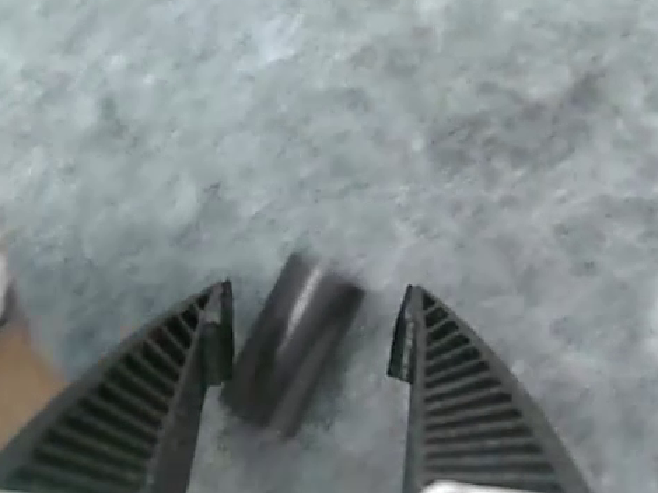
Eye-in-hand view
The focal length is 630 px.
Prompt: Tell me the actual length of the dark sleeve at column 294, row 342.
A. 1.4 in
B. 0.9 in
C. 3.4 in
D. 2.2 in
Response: A

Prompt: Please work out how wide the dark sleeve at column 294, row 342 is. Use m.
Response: 0.017 m.

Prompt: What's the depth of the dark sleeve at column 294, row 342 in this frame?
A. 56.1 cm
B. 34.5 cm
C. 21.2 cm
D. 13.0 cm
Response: D

